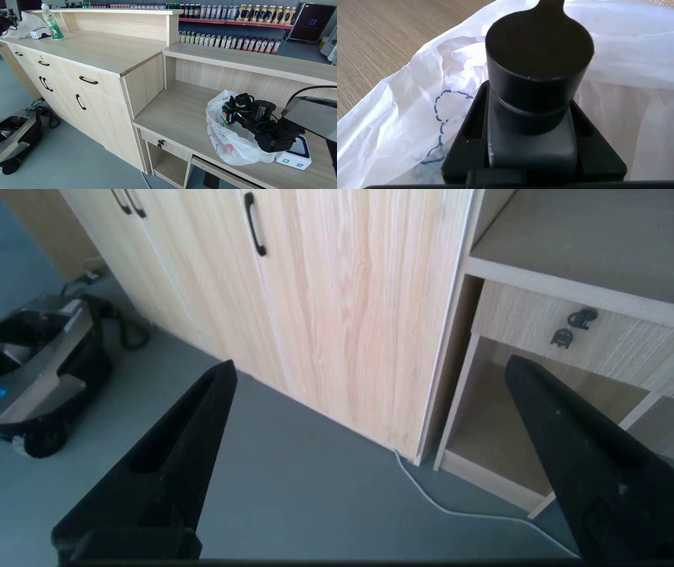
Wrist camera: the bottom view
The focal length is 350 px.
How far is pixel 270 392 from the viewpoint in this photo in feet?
4.046

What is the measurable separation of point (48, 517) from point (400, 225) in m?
1.245

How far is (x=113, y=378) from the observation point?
130.2 cm

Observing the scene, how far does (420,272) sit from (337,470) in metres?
0.671

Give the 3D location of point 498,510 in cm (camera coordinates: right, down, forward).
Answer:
(45.3, 35.2, 96.9)

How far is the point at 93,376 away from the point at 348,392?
3.120ft

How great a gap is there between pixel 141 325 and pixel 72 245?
0.574 m

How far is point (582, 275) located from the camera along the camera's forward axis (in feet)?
1.497

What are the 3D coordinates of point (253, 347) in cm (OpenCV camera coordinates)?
(-25.2, -11.5, 102.6)

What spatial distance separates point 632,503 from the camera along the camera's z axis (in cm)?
7.3

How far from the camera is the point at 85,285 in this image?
162.1 cm

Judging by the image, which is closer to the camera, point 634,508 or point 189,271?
point 634,508

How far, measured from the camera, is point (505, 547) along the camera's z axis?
0.913 meters

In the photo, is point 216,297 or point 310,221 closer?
point 310,221

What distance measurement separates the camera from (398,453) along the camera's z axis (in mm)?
1064

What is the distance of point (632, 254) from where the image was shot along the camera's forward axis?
1.571ft

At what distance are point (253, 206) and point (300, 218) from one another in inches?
4.35

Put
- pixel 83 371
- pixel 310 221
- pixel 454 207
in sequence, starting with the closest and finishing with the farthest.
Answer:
1. pixel 454 207
2. pixel 310 221
3. pixel 83 371

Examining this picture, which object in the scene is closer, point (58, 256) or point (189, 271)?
point (189, 271)

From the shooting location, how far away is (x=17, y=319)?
117.6cm

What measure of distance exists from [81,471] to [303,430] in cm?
71.8

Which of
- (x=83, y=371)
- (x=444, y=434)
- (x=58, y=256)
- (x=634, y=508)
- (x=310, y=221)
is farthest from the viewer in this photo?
(x=58, y=256)

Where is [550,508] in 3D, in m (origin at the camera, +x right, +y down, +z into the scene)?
(0.597, 0.341, 0.963)
